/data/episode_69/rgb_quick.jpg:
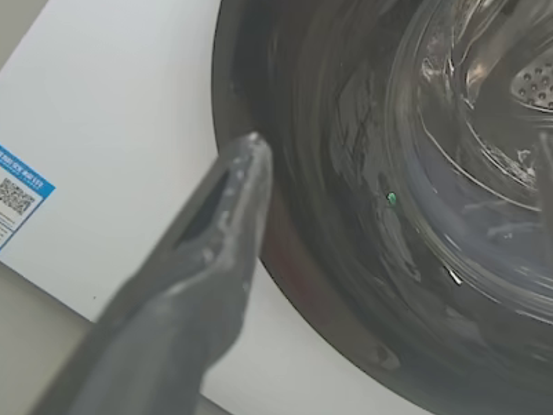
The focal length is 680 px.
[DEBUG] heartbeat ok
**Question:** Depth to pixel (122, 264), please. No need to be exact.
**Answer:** 59 centimeters or so.

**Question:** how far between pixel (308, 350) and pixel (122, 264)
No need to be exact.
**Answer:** About 17 centimeters.

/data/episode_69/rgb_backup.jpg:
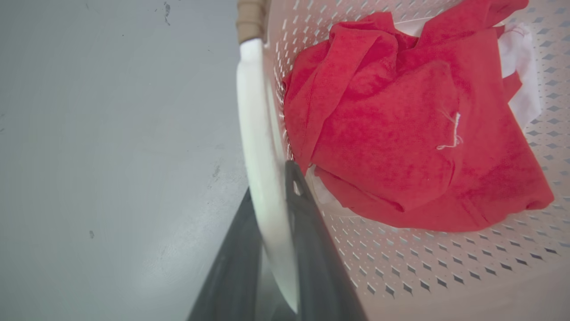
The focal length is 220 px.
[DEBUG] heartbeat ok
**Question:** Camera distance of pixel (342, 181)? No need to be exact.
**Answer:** Depth: 21 centimeters.

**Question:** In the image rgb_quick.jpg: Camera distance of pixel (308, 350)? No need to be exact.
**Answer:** Somewhere near 59 centimeters.

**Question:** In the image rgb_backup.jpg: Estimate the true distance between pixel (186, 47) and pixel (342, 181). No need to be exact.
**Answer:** Roughly 36 centimeters.

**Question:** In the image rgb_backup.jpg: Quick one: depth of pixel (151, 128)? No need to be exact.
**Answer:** The depth is 38 centimeters.

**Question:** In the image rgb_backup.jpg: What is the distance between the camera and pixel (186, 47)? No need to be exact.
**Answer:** Depth: 39 centimeters.

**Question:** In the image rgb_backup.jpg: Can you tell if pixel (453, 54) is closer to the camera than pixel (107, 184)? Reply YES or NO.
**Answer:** YES

